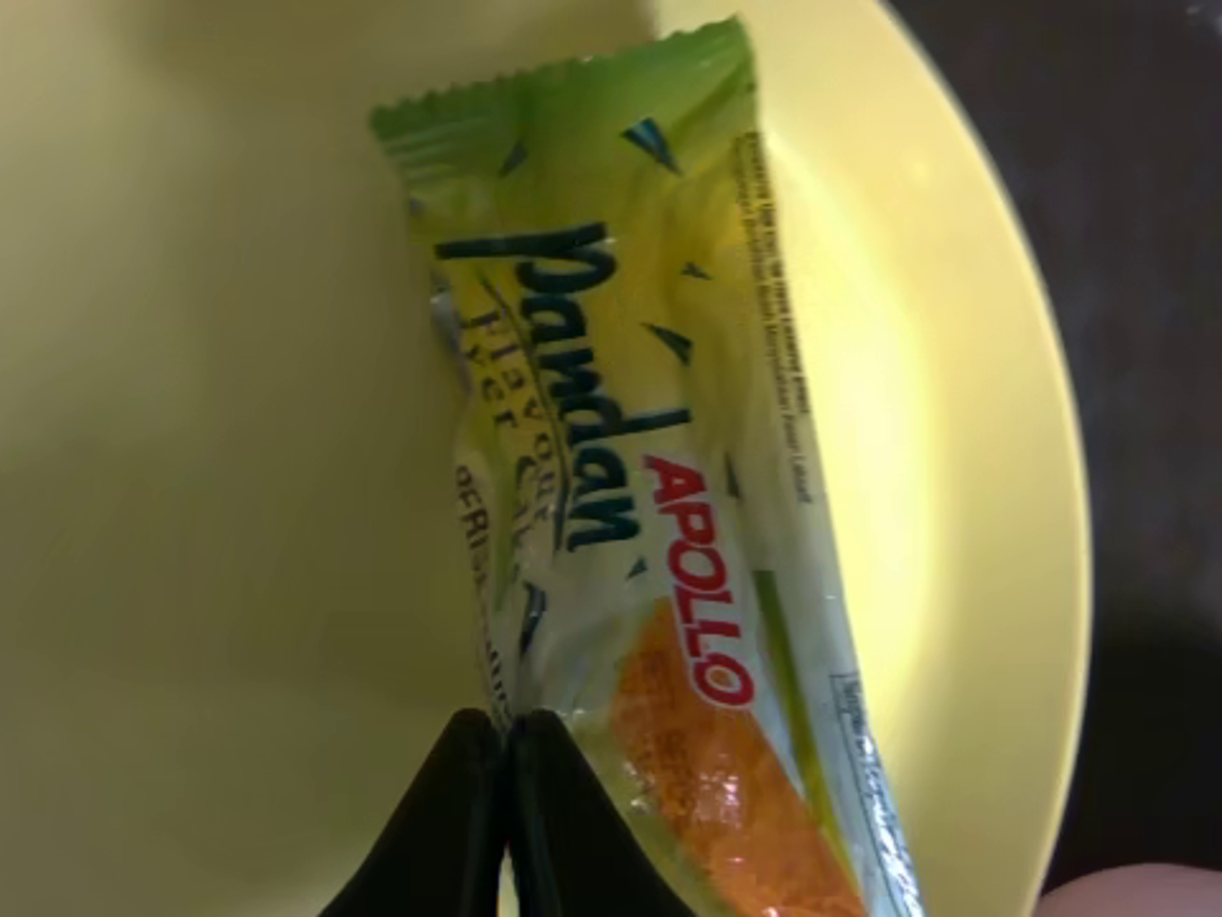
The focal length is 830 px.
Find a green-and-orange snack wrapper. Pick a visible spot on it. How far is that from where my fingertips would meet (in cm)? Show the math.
Where the fingertips would meet: at (489, 753), depth ≈ 9.5 cm
Green-and-orange snack wrapper: at (658, 536), depth ≈ 8.9 cm
Forward = object depth - fingertip depth = 8.9 - 9.5 = -0.6 cm
Right of the fingertips ≈ 1.8 cm
Down from the fingertips ≈ -2.6 cm
Total distance = √(forward² + right² + down²) = √((-0.6)² + 1.8² + (-2.6)²) = 3.2 cm
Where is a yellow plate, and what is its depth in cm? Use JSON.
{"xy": [59, 383], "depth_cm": 9.3}
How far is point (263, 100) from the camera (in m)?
0.10
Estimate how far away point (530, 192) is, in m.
0.09
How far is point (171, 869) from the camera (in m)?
0.10
